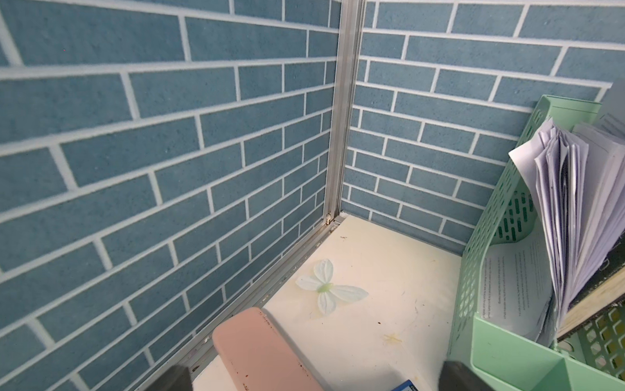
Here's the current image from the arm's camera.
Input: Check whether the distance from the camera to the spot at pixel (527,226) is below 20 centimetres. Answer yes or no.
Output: No.
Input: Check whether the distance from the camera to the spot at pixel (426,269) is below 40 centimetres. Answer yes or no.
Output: No.
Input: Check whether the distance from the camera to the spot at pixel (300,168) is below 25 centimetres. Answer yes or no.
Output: No.
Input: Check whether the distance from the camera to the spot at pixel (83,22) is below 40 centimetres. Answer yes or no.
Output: Yes.
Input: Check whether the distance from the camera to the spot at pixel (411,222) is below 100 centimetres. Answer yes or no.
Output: Yes.
